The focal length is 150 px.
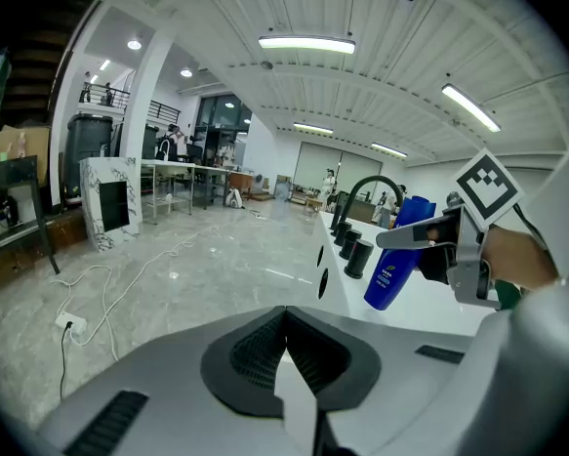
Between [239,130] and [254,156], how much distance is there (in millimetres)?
1056

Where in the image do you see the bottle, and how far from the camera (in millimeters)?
[400,255], 171 millimeters

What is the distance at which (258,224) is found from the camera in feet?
7.760

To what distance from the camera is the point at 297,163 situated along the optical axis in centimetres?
487.9

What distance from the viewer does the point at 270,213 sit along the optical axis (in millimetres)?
3250

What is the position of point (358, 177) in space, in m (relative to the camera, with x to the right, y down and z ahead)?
(2.540, -1.768, 4.639)

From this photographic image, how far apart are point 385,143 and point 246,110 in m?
4.675

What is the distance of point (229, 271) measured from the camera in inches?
43.03

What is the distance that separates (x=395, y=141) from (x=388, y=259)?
17.207ft

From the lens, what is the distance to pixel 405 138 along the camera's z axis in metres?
3.052

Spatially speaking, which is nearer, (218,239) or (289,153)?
(218,239)

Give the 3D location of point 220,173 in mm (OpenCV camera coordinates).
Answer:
(-1258, -1082, 2681)

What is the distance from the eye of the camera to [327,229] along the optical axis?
68.2 centimetres

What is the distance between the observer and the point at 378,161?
4445 millimetres

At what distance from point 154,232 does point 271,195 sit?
4.164 m

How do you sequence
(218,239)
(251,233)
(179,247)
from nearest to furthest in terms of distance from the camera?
(179,247)
(218,239)
(251,233)

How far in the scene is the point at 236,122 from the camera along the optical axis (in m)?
4.399

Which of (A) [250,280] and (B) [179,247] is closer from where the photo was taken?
(A) [250,280]
